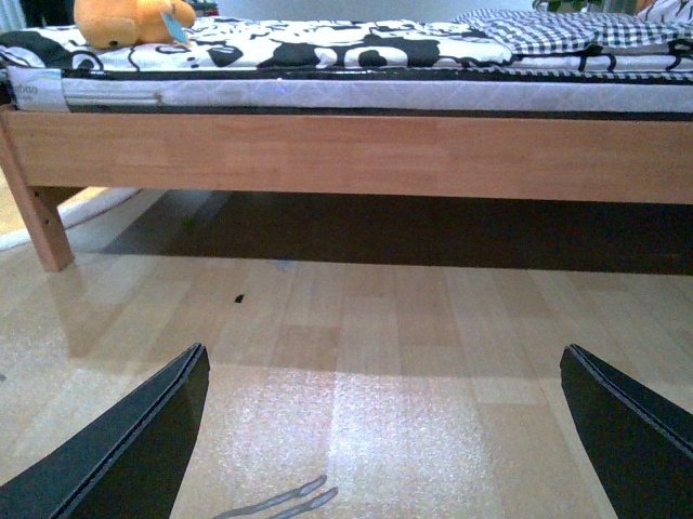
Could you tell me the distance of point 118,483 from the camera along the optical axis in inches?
2.70

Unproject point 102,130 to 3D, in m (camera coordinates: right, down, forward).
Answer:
(-0.521, -0.287, 0.912)

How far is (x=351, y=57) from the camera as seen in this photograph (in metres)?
0.86

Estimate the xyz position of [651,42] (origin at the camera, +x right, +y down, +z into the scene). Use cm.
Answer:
(60.2, -44.0, 84.6)

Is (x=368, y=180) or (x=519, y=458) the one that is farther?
(x=368, y=180)

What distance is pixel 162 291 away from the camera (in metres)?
1.07

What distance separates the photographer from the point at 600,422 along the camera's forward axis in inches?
3.49

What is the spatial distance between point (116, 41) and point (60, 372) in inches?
27.92

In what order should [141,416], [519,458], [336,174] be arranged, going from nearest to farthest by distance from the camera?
[141,416], [519,458], [336,174]

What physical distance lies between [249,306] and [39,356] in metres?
0.43

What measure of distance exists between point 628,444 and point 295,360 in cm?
81.8

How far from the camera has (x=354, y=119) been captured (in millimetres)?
873

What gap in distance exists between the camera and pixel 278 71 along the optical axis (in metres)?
0.87

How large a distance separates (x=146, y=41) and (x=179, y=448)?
1.10 metres

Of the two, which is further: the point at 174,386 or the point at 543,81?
the point at 543,81

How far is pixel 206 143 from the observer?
0.91 m

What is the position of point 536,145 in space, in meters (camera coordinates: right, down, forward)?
(0.380, -0.239, 0.858)

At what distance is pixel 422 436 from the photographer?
708 mm

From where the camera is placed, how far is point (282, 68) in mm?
873

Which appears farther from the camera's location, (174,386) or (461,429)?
(461,429)

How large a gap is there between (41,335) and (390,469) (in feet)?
2.60

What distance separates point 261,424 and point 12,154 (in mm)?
820

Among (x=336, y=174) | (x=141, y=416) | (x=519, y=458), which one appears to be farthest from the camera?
(x=336, y=174)
